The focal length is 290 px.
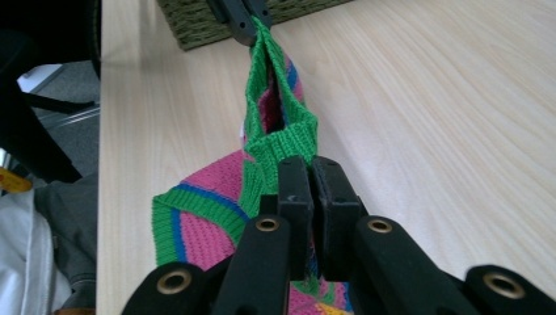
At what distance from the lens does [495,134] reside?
0.24m

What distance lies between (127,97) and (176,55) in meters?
0.08

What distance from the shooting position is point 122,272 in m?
0.22

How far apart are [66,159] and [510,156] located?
0.64 metres

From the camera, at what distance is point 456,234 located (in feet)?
0.67

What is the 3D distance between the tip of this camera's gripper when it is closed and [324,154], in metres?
0.15

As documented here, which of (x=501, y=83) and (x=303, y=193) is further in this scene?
(x=501, y=83)

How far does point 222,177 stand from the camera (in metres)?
0.24

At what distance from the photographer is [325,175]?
90 millimetres

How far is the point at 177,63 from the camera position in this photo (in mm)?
347

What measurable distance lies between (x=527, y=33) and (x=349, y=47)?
183 mm

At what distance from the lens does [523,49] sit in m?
0.29

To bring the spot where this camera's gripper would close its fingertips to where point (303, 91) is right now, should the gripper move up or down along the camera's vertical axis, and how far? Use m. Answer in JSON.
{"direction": "up", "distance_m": 0.075}

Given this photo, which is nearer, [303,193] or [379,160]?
[303,193]

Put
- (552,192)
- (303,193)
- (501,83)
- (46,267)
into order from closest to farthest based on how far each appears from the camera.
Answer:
(303,193) < (552,192) < (501,83) < (46,267)

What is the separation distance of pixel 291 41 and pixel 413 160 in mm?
201

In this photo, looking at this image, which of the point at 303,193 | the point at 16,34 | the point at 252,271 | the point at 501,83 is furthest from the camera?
the point at 16,34

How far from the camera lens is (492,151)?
233 millimetres

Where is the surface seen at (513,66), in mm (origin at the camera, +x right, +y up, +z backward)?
(231, 89, -277)

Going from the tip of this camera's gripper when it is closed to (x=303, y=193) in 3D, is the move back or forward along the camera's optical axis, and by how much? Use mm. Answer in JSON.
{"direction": "back", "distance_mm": 34}

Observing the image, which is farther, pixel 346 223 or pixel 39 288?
pixel 39 288

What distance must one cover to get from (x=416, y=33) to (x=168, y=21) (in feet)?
0.92

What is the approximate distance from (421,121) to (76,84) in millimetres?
1707

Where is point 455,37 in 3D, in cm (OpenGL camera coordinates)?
(19.5, 13.1, -31.0)

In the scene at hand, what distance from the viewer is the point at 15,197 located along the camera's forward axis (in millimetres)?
372

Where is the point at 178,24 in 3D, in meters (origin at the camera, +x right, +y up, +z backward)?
(-0.114, 0.153, -0.327)

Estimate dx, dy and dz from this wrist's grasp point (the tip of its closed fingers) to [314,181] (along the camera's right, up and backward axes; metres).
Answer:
(0.003, -0.001, 0.019)
